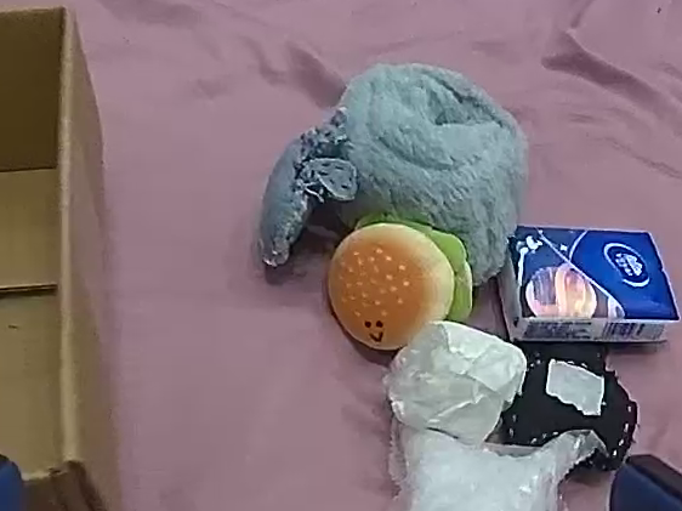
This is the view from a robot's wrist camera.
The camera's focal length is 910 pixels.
To make the burger toy bump the blue tissue pack by a sideways shove, should the shove go leftward or rightward, as the camera sees it?
rightward
After turning this image a quarter turn counterclockwise, is the burger toy above or below the black pouch?
below
Suppose a camera move to centre the black pouch is too large. Which side of centre will the black pouch end up on, left or right?
left
If the camera photo were rotated 360 degrees, which side of the white wad would the blue tissue pack appear on: left or right?
right
To put the white wad at the image centre by turning the camera, should the camera turn right or left?
right
